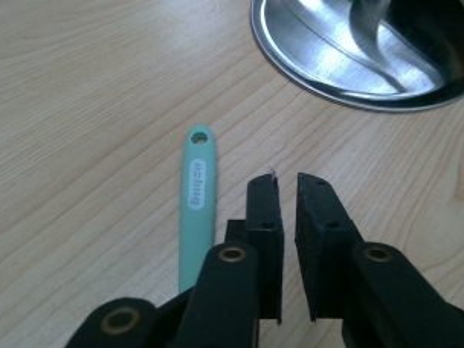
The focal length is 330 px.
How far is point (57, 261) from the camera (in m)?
0.13
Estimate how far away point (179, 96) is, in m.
0.17
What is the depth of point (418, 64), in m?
0.18
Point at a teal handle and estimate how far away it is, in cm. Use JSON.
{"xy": [199, 161], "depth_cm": 14.6}
